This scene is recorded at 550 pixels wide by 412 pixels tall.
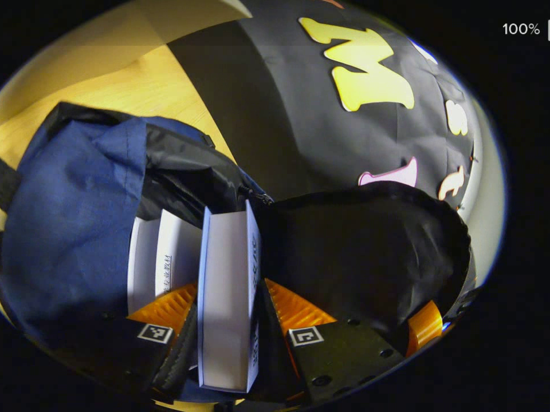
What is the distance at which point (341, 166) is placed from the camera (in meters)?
0.50

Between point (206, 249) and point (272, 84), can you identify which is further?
point (272, 84)

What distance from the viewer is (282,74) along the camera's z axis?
302 millimetres

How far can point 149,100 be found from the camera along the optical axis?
0.19m

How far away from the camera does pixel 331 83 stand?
32.4 cm

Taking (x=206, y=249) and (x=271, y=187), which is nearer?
(x=206, y=249)

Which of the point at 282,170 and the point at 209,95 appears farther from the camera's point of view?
the point at 282,170

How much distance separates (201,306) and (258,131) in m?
0.42

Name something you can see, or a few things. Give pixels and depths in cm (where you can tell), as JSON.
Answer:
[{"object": "light wooden table", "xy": [144, 91], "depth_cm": 17.3}, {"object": "white-paged book", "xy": [225, 297], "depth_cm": 8.7}, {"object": "schoolbag", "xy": [69, 229]}]

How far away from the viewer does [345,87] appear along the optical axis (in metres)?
0.33

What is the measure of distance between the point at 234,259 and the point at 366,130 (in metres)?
0.52

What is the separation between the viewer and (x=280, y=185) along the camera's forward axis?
0.54 meters

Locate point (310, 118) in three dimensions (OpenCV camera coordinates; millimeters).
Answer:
(98, -242, 396)

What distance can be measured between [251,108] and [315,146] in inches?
7.82

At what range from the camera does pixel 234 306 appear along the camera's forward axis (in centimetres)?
8.4

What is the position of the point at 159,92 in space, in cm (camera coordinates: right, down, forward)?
(-19.0, -23.4, 21.2)

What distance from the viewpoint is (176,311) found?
0.238 ft

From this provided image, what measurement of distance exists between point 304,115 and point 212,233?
0.41 meters
